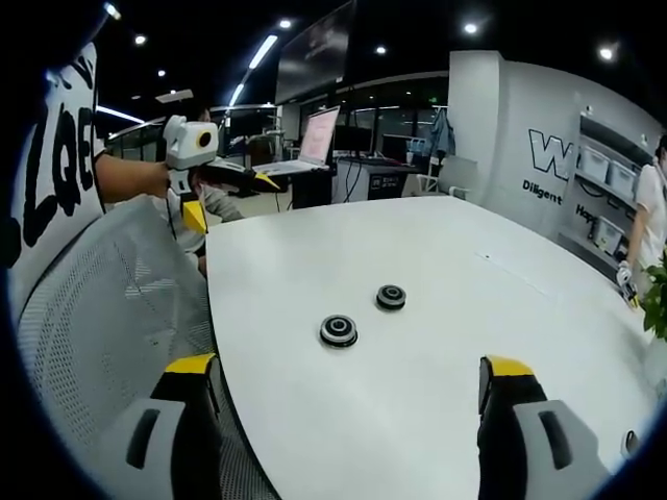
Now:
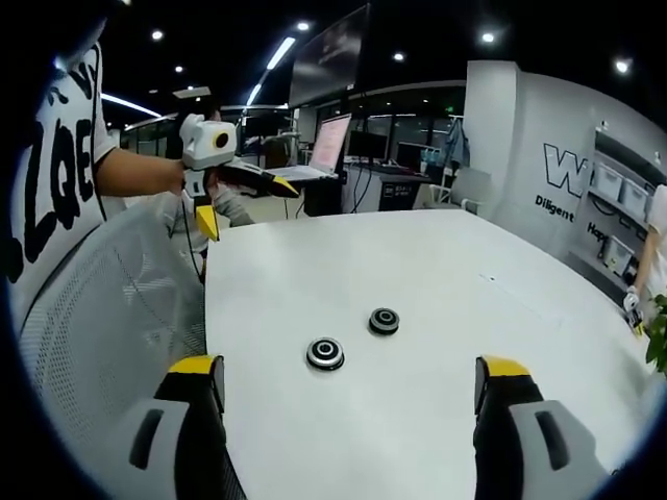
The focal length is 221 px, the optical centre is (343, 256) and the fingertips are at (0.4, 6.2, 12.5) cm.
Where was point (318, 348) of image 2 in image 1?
[331, 325]
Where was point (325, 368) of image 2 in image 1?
[338, 344]
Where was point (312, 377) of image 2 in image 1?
[326, 354]
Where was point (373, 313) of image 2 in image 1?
[380, 289]
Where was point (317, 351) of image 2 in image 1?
[330, 328]
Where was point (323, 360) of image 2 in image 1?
[337, 337]
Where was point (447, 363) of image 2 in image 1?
[454, 343]
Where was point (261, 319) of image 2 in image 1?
[267, 304]
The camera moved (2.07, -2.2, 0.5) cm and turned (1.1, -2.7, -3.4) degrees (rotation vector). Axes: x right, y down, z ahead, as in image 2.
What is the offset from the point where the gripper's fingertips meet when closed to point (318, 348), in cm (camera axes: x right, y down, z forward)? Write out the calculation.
Same point in image 1: (331, 325)
Lens distortion: small
Corrected for the turn = (331, 325) rotated by (-1.1, 2.7, 3.4) degrees = (337, 329)
Parallax in x = 337 - 318 = 19 px
Pixels from centre = 337 - 343 = -6 px
Depth = (focal length * move right - pixels from centre * move ahead) / parallax = (221 * 2.07 - (-6) * 0.5) / 19 = (457.47 - (-3)) / 19 = 460.47 / 19 = 24.2 cm
Right of the camera: about -3.0 cm
Down from the camera: about 10.8 cm
Offset = (right, down, depth) - fingertips = (-3.0, 10.8, 24.2) - (0.4, 6.2, 12.5) = (-3.4, 4.6, 11.7) cm
If I closed now, would that point be between the fingertips? no
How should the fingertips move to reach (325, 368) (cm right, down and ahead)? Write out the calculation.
Same point in image 1: (338, 344)
Lens distortion: too large to triangulate
Estimated depth: about 22.8 cm
Right of the camera: about -2.1 cm
Down from the camera: about 12.7 cm
Offset = (right, down, depth) - fingertips = (-2.1, 12.7, 22.8) - (0.4, 6.2, 12.5) = (-2.5, 6.5, 10.3) cm
If I closed now, would that point be between the fingertips? no
